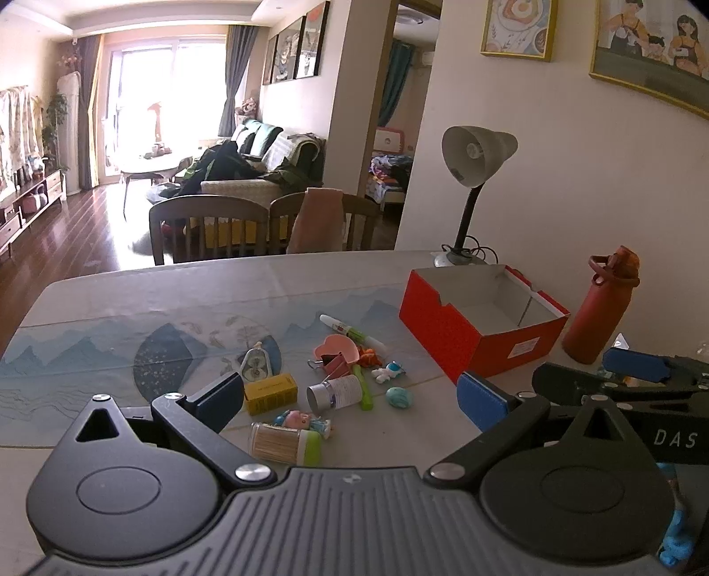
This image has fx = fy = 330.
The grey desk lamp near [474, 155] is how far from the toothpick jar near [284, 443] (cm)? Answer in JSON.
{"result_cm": 63.9}
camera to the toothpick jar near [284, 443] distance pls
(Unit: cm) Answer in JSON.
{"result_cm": 32.9}
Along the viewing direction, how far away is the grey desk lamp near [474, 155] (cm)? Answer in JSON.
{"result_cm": 62.6}
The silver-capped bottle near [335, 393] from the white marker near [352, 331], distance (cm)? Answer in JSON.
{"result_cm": 15.7}
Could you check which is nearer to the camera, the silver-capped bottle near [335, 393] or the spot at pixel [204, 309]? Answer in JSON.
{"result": "silver-capped bottle near [335, 393]"}
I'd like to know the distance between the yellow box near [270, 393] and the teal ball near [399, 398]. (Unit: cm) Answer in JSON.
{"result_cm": 17.3}
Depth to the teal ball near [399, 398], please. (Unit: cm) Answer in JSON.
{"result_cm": 43.8}
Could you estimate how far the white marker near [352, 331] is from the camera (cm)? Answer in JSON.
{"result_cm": 55.0}
